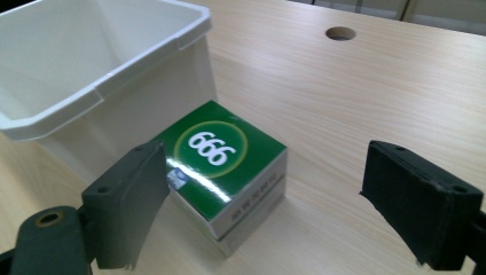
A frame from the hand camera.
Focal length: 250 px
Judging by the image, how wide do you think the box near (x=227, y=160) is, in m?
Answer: Roughly 0.075 m.
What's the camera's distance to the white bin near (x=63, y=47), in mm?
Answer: 327 mm, roughly.
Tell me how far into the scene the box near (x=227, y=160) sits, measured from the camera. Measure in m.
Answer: Its depth is about 0.173 m.
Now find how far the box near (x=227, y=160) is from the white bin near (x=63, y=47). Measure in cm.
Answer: My estimate is 30.6 cm.
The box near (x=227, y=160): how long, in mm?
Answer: 107 mm end to end.
